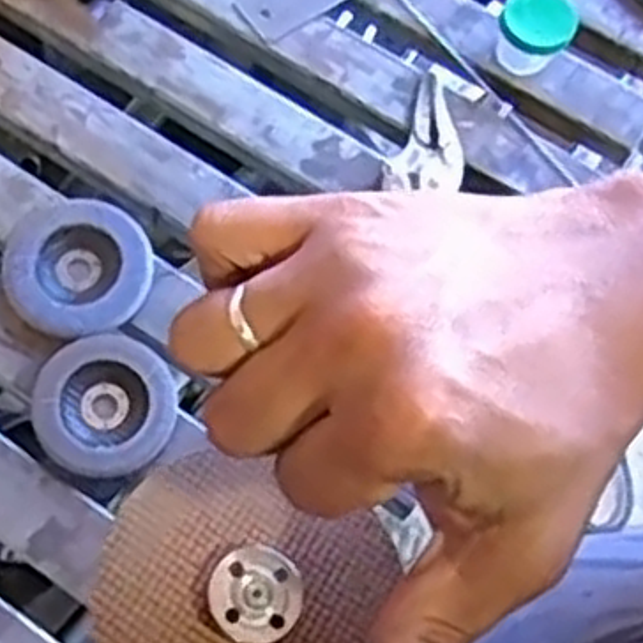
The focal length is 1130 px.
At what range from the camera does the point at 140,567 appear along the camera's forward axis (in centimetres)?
36.0

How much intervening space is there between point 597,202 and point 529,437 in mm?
81

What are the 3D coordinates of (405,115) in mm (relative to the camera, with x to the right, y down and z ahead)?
(58, -146, 800)

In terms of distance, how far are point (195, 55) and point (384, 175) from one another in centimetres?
16.4

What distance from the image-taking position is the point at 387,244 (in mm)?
309

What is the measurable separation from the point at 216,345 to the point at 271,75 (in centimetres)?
53.0

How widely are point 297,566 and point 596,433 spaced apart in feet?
0.36

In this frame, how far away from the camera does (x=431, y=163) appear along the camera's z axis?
0.77 m

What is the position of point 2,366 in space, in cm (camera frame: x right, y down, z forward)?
(-20.0, 2.8, 69.3)

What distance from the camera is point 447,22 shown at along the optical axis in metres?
0.83

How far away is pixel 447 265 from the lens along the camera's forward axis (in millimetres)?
307

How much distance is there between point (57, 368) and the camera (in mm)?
690

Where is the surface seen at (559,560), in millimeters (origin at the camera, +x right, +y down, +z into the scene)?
(63, 64, 319)

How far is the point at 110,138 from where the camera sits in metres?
0.76

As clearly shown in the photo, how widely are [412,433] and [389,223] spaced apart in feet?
0.21

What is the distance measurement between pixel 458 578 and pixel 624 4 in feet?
2.07

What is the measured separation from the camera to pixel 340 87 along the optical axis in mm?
798

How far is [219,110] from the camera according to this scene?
78.0 cm
